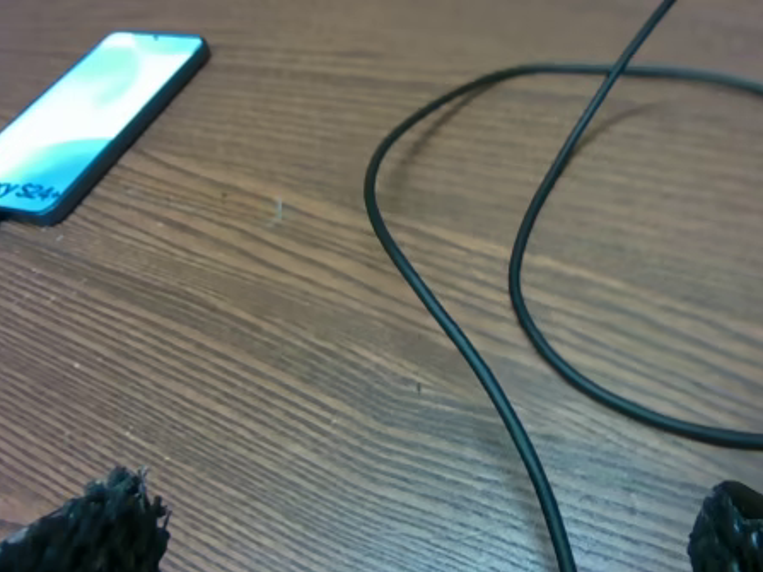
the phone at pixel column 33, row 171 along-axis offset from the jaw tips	216 mm
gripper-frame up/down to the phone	15 mm up
